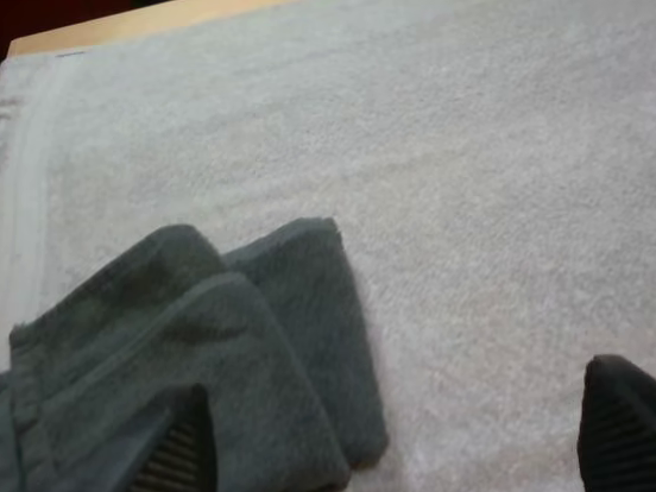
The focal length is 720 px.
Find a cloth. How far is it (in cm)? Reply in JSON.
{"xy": [161, 320], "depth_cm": 29.7}
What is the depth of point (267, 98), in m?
0.447
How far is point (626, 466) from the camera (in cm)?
8.9
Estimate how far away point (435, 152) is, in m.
0.387
